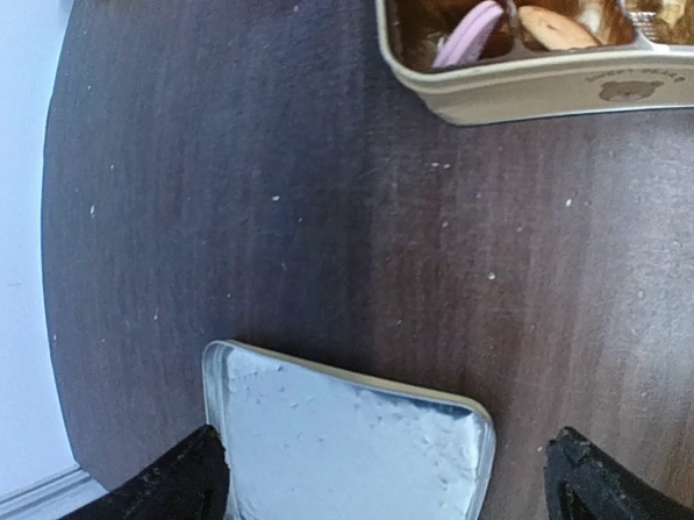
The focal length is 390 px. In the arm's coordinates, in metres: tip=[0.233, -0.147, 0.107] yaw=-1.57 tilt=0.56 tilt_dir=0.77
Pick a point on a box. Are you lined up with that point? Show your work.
Box: at (667, 20)
Where the gripper would land: (466, 356)
Gap right in the picture ≈ 0.099 m
Gap up in the picture ≈ 0.150 m
Picture right, in the arm's axes = (cos(yaw), sin(yaw)) = (cos(-1.57), sin(-1.57)) = (0.001, -1.000)
Picture up, in the arm's axes = (-sin(yaw), cos(yaw)) = (1.000, 0.001)
Move = gap right · picture right + gap up · picture up = 0.099 · (0.001, -1.000) + 0.150 · (1.000, 0.001) = (0.150, -0.099) m
Goal = tip + move = (0.233, -0.147) + (0.150, -0.099) = (0.383, -0.246) m
Distance to move = √(0.150² + (-0.099)²) = 0.180 m
Lined up (within 0.02 m)? 0.180 ≥ 0.02, so no
